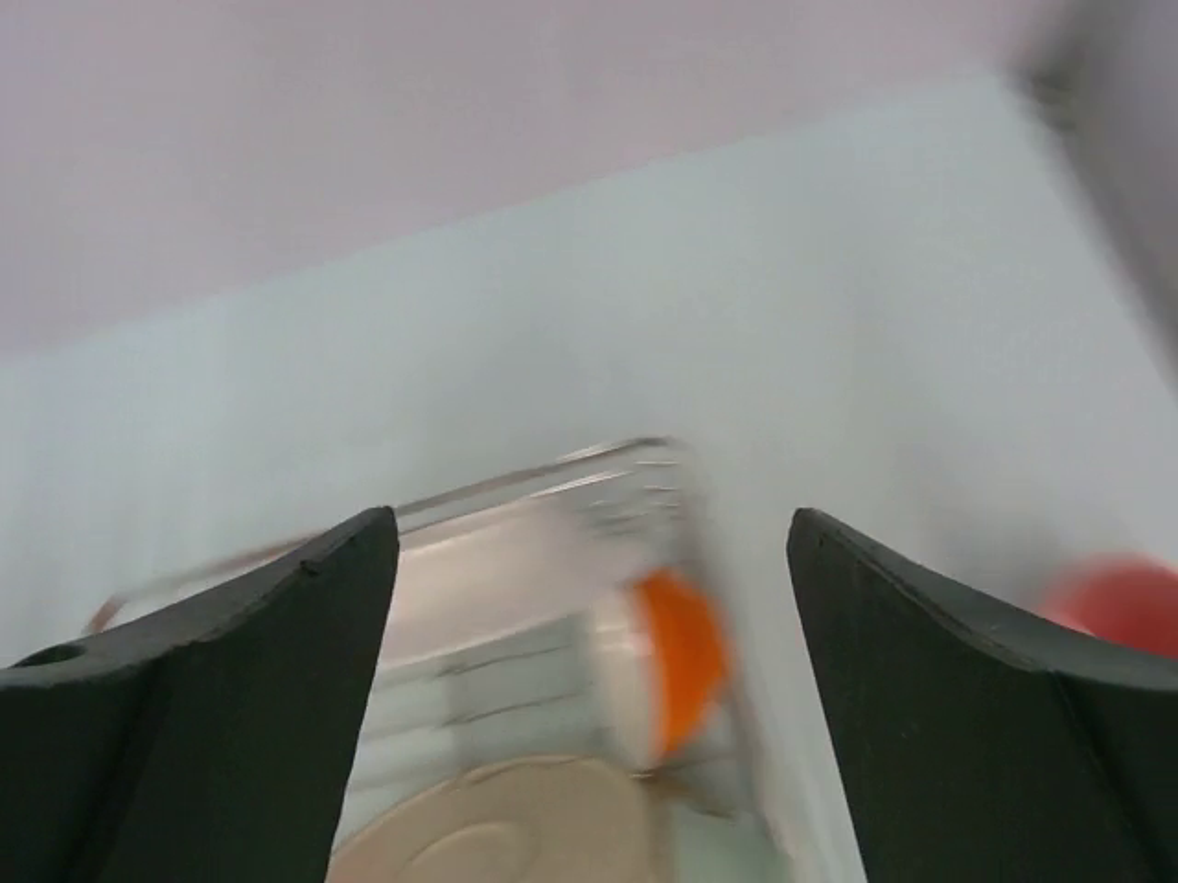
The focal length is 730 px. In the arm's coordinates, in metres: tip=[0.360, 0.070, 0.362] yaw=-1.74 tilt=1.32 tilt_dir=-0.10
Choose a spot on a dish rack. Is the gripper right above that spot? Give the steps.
Dish rack: pixel (508, 698)
Going straight down, the gripper lands at: (741, 686)
Offset right in the image ≈ -0.156 m
Offset up in the image ≈ -0.004 m
Image right, in the arm's axes = (cos(yaw), sin(yaw)) = (cos(-1.74), sin(-1.74)) = (-0.168, -0.986)
Image up, in the arm's axes = (-sin(yaw), cos(yaw)) = (0.986, -0.168)
Move = offset right * image right + offset up * image up = -0.156 * (-0.168, -0.986) + (-0.004) * (0.986, -0.168) = (0.022, 0.154) m
Target = tip + move = (0.360, 0.070) + (0.022, 0.154) = (0.382, 0.224) m
Length of the move = sqrt(0.022^2 + 0.154^2) = 0.156 m
Lined up (within 0.02 m)? 0.156 >= 0.02, so no
